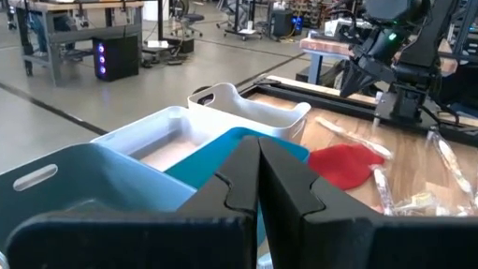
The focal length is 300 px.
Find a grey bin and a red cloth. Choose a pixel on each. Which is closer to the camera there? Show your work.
Grey bin: at (82, 179), depth: about 38.3 cm
Red cloth: at (340, 161), depth: about 50.3 cm
Depths: 38.3 < 50.3
Closer to the camera: grey bin
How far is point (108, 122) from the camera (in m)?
2.51
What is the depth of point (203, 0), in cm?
574.3
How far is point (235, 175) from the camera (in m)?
0.07
